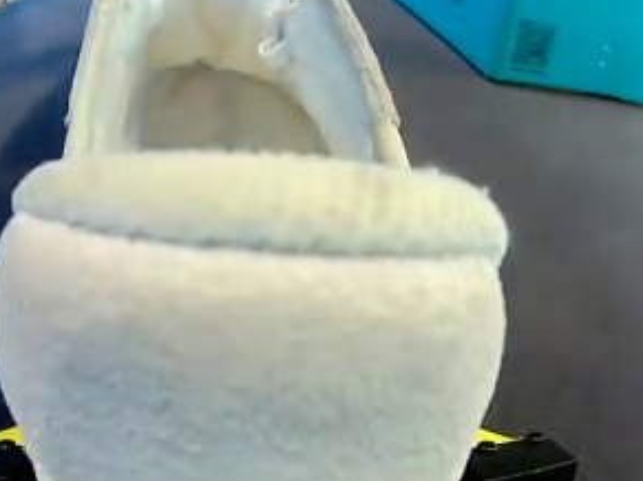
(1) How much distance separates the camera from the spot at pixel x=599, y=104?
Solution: 37.9 centimeters
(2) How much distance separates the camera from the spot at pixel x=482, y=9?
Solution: 36.4 centimeters
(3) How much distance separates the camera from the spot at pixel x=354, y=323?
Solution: 5.0 centimeters
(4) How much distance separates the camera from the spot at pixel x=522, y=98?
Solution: 35.7 centimeters
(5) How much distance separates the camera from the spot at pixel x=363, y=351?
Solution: 5.0 centimeters
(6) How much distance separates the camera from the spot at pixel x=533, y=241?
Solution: 21.9 centimeters
